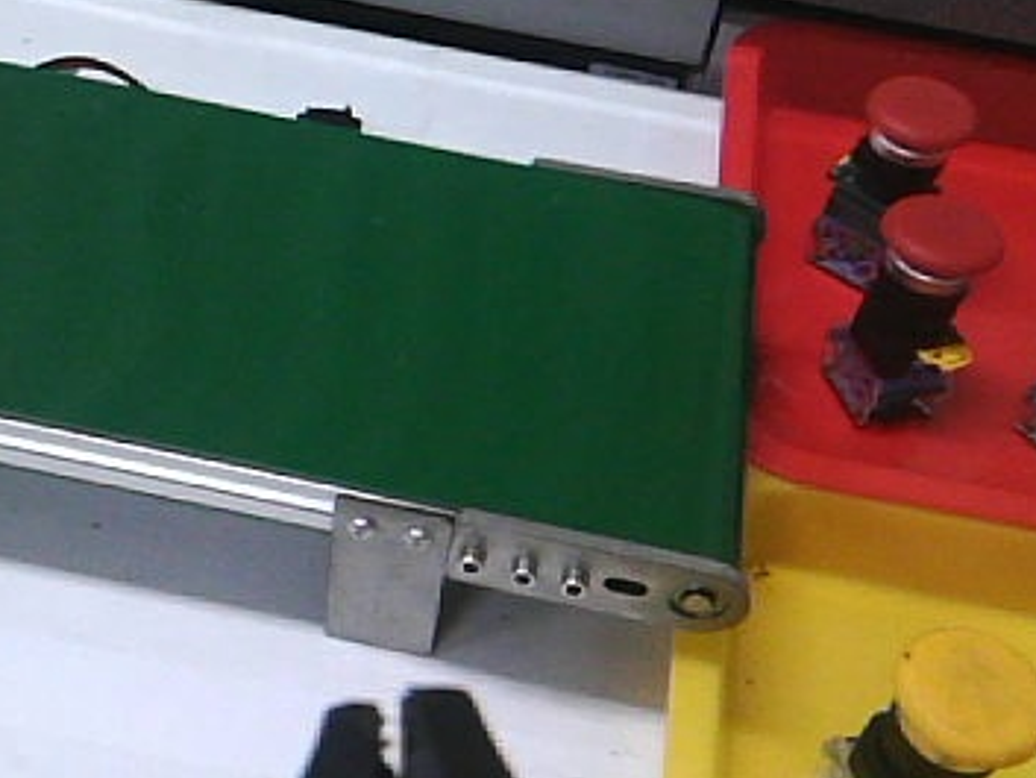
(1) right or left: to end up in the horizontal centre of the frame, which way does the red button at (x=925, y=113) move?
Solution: left
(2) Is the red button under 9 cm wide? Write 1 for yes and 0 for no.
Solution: 1
